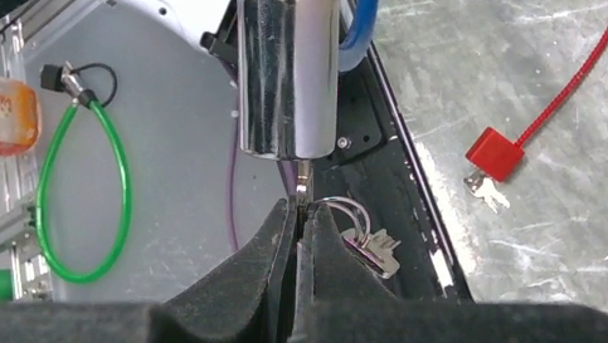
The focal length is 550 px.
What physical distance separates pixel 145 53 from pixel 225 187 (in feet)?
0.72

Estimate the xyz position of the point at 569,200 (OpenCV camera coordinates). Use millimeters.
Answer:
(199, 22, 402)

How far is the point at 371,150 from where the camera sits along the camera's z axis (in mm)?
490

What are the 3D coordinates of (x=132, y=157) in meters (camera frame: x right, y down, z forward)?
(-0.204, -0.017, 0.660)

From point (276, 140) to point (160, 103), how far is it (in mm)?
549

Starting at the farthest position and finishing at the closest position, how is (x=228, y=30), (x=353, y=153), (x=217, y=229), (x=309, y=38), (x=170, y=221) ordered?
1. (x=170, y=221)
2. (x=217, y=229)
3. (x=353, y=153)
4. (x=228, y=30)
5. (x=309, y=38)

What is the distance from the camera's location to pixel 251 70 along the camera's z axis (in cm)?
12.3

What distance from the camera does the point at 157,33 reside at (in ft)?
2.18

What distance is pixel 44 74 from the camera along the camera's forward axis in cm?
75.7

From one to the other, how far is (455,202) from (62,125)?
21.10 inches

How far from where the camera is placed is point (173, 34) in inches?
25.52

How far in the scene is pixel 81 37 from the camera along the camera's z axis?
74.8 cm

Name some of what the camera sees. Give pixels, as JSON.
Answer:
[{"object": "silver key", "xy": [301, 177]}, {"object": "ring", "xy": [364, 212]}, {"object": "red cable lock", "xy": [496, 152]}]

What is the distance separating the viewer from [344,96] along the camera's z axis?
51.0cm

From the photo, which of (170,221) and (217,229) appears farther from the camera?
(170,221)

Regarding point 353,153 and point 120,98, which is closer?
point 353,153

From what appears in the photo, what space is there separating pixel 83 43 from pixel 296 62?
0.71 metres

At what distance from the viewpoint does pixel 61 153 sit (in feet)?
2.42
